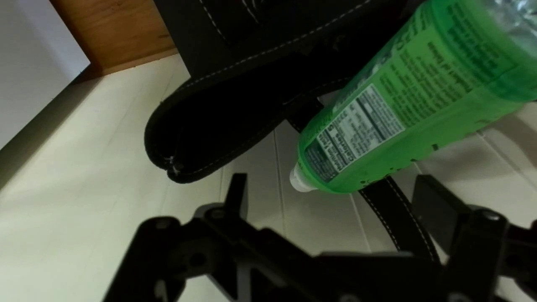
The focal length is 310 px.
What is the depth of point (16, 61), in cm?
67.1
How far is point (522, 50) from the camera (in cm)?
11.4
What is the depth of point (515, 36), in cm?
11.4
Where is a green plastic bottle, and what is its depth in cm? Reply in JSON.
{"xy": [448, 78], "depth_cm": 13.3}
